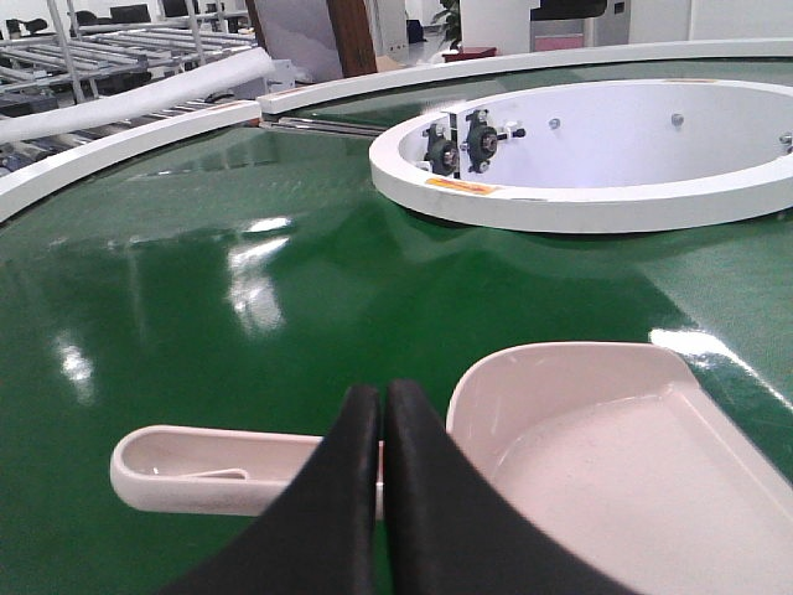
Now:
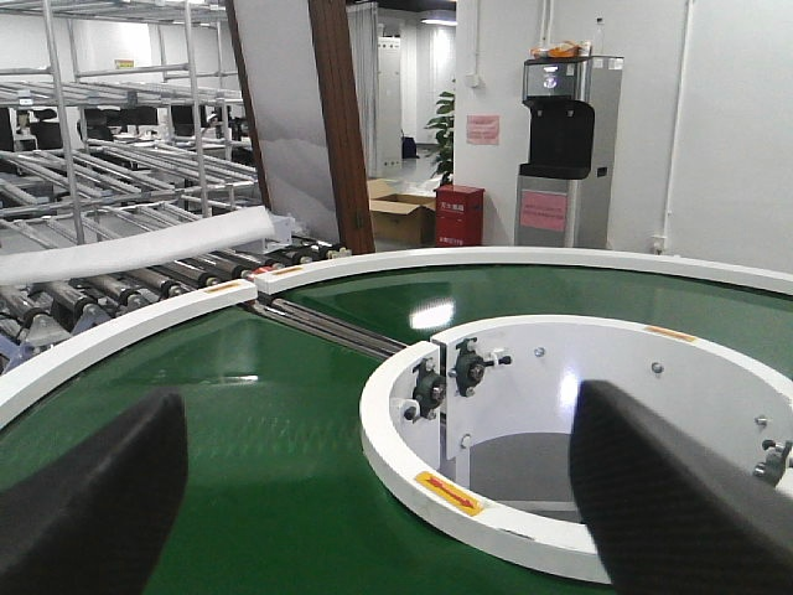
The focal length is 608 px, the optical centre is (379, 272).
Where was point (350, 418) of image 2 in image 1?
[362, 174]
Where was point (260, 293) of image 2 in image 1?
[265, 113]
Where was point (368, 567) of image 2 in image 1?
[384, 250]
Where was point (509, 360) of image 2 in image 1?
[523, 132]
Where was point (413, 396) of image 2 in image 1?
[424, 159]
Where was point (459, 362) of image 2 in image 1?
[470, 134]
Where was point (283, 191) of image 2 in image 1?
[281, 40]
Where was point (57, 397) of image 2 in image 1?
[71, 191]
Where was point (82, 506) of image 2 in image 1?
on the gripper
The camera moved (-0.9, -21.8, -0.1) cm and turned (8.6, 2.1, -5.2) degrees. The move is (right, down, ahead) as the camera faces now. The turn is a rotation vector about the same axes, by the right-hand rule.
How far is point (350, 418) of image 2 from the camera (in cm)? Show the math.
Match in image 1: (362, 174)
Lens distortion: small
Without the rotation = (362, 174) rotated by (-8.6, -2.1, 5.2) degrees = (345, 264)
Disparity in y = 264 − 418 = -154 px
Pixels from centre = 264 − 272 = -8 px
Depth = (focal length × move down − pixels from centre × move ahead) / disparity = (608 × (-21.8) − (-8) × (-0.1)) / (-154) = (-13254.4 − 0.8) / (-154) = -13255.2 / (-154) = 86.1 cm
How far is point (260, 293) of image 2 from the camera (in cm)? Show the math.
Match in image 1: (265, 113)
Lens distortion: small
Without the rotation = (265, 113) rotated by (-8.6, -2.1, 5.2) degrees = (256, 196)
Disparity in y = 196 − 293 = -97 px
Pixels from centre = 196 − 272 = -76 px
Depth = (focal length × move down − pixels from centre × move ahead) / disparity = (608 × (-21.8) − (-76) × (-0.1)) / (-97) = (-13254.4 − 7.6) / (-97) = -13262 / (-97) = 136.7 cm
